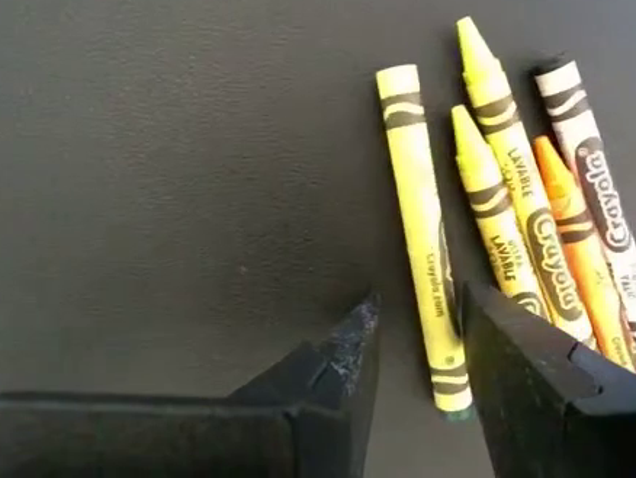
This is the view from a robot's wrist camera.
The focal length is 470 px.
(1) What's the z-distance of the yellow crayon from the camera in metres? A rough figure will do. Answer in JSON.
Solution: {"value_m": 0.10}
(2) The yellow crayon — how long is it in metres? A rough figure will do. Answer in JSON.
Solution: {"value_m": 0.08}
